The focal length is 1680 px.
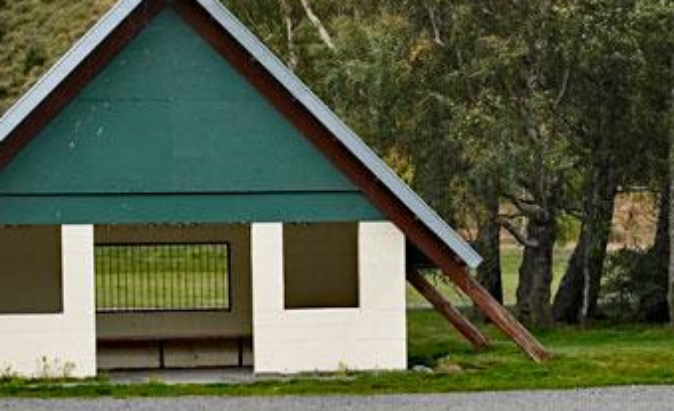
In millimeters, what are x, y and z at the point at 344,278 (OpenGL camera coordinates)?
(133, -1218, -27944)

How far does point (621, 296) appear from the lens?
31932mm

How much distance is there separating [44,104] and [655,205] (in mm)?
15078

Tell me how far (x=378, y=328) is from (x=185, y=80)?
423 cm

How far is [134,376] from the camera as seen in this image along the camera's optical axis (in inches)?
920

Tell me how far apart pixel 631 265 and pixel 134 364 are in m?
10.7

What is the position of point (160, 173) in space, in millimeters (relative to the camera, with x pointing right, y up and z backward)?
(-2341, 418, -22740)

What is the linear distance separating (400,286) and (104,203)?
407 centimetres

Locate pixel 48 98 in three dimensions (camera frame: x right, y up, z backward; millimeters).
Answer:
(-3726, 1387, -22388)

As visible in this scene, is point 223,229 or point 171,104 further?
point 223,229

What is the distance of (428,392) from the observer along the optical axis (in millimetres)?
20837

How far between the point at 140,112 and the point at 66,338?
124 inches

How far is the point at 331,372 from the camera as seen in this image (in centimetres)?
2277

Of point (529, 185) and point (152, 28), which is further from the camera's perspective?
point (529, 185)

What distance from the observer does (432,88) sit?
95.2 ft

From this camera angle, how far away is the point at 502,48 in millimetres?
27106

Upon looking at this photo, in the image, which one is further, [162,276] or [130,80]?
[162,276]

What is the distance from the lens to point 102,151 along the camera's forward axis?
74.5 feet

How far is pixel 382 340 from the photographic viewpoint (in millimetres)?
22975

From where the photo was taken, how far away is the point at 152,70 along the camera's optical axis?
22848 millimetres

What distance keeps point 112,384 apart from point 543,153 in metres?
8.84
